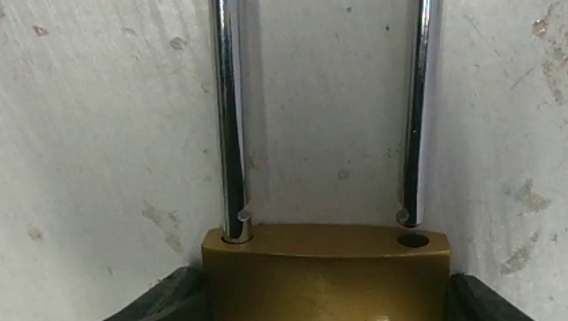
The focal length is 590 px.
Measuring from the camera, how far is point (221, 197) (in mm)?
143

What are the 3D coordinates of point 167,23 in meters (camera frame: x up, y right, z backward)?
(0.029, -0.024, -0.129)

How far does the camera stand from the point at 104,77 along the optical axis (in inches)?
5.32

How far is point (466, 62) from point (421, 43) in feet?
0.035

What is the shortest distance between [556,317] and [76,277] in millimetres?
126

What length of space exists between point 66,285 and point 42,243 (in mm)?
13

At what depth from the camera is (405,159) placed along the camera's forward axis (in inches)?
5.27

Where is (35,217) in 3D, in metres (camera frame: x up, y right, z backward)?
(-0.015, -0.061, -0.150)

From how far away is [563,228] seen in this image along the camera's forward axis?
0.136m

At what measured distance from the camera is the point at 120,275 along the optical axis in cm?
15.4

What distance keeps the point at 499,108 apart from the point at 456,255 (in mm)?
38

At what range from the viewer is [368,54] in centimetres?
12.7

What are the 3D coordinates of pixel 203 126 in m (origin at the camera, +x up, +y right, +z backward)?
(0.008, -0.018, -0.137)

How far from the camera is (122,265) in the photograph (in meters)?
0.153

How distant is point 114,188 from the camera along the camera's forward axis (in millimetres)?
145

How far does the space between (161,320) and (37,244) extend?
0.205 ft

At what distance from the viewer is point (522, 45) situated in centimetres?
12.3

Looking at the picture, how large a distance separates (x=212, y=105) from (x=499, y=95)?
0.209ft
